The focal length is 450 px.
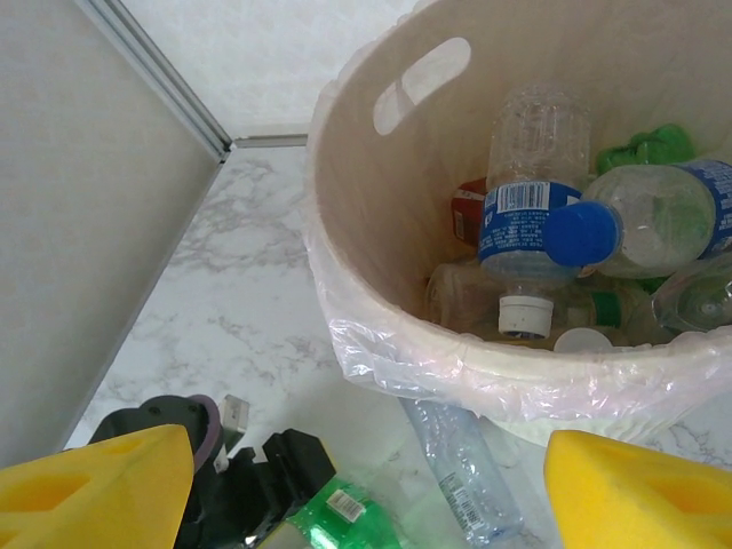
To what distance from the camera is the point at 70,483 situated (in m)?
0.07

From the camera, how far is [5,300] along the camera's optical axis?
1.971ft

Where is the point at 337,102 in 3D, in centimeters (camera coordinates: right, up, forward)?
(-1.7, 10.6, 27.0)

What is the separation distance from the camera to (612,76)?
316 millimetres

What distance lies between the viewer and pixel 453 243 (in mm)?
414

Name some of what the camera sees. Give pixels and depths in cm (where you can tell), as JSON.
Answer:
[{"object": "pale bin", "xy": [343, 217], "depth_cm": 26.3}, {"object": "clear bottle", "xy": [458, 463]}]

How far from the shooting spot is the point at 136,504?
0.07 m

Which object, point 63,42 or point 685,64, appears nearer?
point 685,64

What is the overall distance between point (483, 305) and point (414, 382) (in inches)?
5.53

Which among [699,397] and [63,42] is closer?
[699,397]

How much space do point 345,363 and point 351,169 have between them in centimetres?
13.6

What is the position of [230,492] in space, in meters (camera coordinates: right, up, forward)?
(-0.103, -0.162, 0.339)

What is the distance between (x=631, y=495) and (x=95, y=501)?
3.03 inches

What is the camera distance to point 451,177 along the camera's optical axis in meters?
0.38

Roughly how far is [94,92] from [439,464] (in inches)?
28.20

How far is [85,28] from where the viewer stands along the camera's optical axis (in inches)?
25.95

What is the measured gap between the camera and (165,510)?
3.28 inches

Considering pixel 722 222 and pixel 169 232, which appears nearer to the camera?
pixel 722 222
